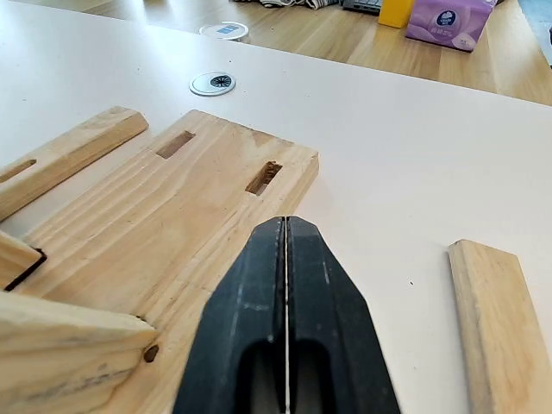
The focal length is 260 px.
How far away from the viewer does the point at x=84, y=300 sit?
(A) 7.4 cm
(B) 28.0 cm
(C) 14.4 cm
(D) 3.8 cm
C
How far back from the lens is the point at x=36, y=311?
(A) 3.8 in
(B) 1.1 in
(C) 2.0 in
A
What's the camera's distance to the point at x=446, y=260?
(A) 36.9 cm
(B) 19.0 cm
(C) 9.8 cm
B
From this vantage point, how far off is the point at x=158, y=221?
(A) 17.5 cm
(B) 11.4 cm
A
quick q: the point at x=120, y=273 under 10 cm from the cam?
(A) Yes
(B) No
B
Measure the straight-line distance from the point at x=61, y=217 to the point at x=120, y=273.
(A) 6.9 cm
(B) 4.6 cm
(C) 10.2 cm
A
